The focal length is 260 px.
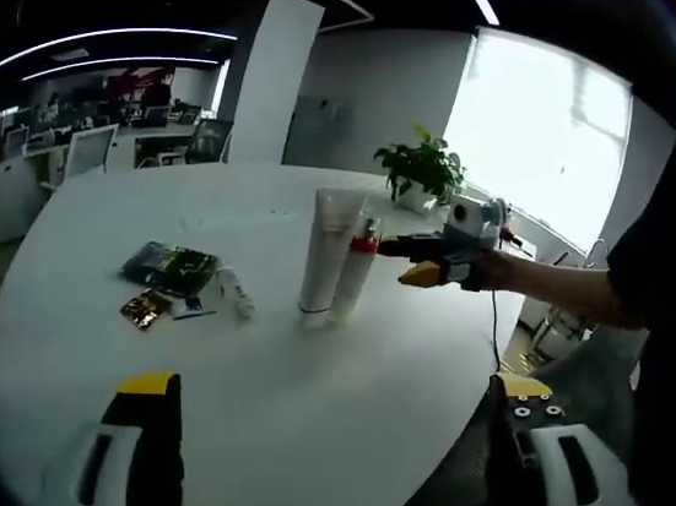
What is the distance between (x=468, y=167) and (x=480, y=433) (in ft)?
8.363

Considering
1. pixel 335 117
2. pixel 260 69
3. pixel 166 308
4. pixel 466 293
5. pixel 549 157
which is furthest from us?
pixel 335 117

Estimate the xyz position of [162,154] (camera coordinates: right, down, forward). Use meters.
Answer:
(-1.502, -0.859, 1.733)

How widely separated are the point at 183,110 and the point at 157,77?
2.304 m

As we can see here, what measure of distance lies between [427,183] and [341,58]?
317.1cm

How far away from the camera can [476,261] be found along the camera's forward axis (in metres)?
0.318

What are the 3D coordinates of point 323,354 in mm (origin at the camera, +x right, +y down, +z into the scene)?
(-18, 126, 303)

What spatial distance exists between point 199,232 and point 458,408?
54.5 cm

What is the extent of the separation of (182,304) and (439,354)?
37.9 cm

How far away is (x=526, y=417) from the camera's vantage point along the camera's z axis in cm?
5.9

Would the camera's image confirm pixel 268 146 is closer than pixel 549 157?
No

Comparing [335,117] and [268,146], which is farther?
[335,117]

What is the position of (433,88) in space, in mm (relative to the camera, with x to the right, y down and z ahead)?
(1013, -1760, 2216)

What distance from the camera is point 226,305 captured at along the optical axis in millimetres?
328

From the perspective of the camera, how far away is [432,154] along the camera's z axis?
964 millimetres

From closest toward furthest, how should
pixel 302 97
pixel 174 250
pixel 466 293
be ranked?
pixel 174 250 < pixel 466 293 < pixel 302 97

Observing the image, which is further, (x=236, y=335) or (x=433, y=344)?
(x=433, y=344)

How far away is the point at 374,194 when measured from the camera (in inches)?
44.58

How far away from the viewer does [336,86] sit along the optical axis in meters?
3.062

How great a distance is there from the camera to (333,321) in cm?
36.2

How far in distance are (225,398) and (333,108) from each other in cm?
356.1

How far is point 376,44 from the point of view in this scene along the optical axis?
2520 millimetres

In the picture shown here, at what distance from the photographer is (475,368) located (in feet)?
1.098
